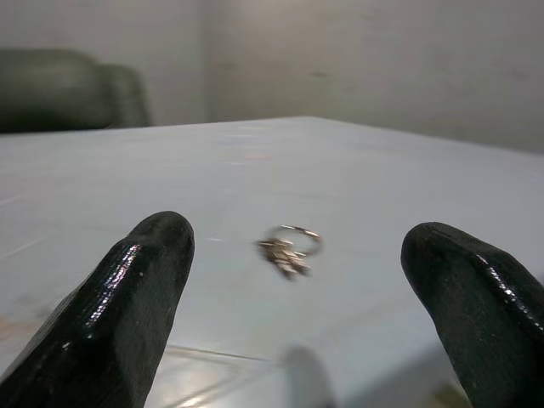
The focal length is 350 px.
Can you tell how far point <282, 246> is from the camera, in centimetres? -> 26.4cm
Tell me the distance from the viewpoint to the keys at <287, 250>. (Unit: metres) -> 0.260m
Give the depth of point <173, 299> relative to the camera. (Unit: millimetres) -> 86mm
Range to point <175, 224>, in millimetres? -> 94mm
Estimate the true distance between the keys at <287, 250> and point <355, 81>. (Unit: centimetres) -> 86.1cm
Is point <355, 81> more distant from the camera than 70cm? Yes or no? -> yes
